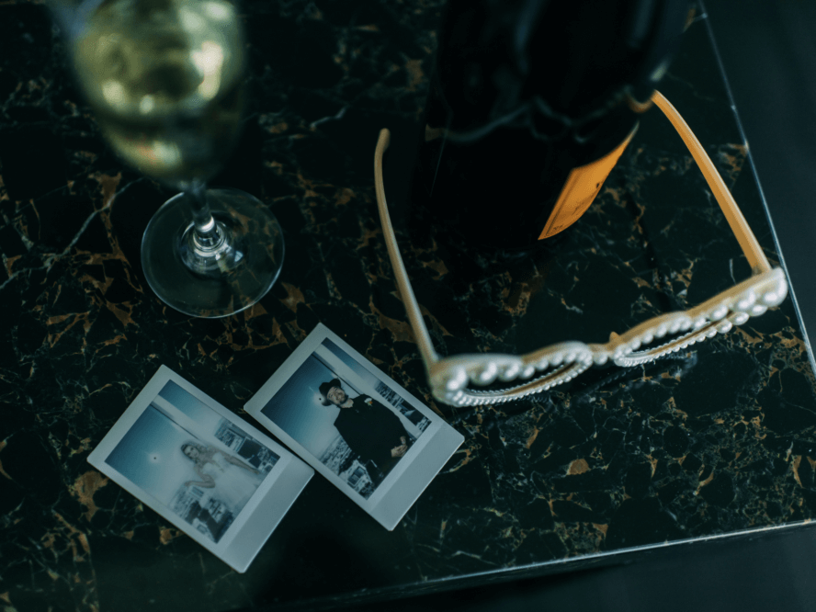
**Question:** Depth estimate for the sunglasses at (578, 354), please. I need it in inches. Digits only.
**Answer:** 11.7

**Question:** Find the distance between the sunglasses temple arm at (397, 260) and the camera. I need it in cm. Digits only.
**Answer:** 33.0

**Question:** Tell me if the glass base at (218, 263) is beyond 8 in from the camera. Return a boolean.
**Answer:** True

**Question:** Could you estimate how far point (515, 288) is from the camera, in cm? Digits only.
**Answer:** 38.1

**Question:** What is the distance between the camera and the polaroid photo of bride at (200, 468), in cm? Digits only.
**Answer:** 35.8

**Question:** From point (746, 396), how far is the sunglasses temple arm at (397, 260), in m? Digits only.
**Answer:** 0.190

